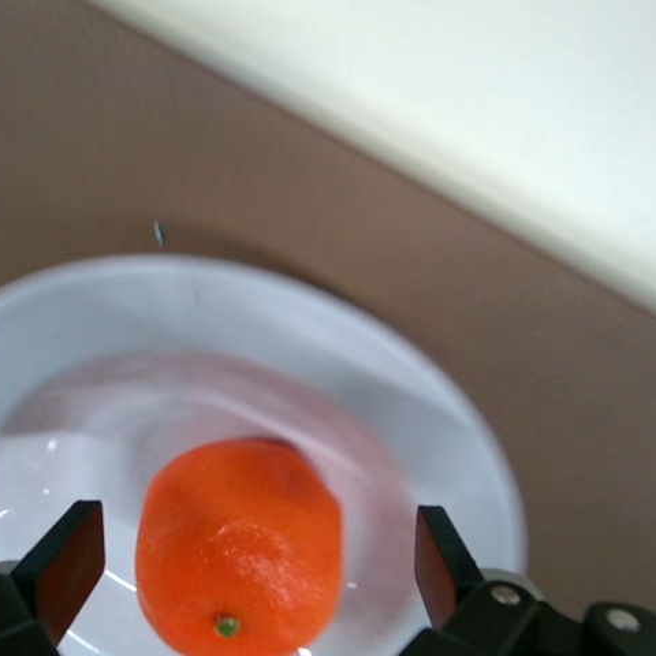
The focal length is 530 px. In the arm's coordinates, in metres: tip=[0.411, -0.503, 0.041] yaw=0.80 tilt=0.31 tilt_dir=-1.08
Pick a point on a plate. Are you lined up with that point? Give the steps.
Plate: pixel (17, 356)
Spot straight below the gripper: (260, 534)
Offset right in the picture ≈ -0.081 m
Offset up in the picture ≈ 0.049 m
Picture right, in the arm's axes = (cos(yaw), sin(yaw)) = (cos(0.80), sin(0.80)) = (0.697, 0.717)
Picture up, in the arm's axes = (-sin(yaw), cos(yaw)) = (-0.717, 0.697)
Move = offset right · picture right + offset up · picture up = -0.081 · (0.697, 0.717) + 0.049 · (-0.717, 0.697) = (-0.092, -0.024) m
New position = tip + move = (0.411, -0.503) + (-0.092, -0.024) = (0.319, -0.527) m
Distance to move = √((-0.092)² + (-0.024)²) = 0.095 m
Lined up (within 0.02 m)? 0.095 ≥ 0.02, so no
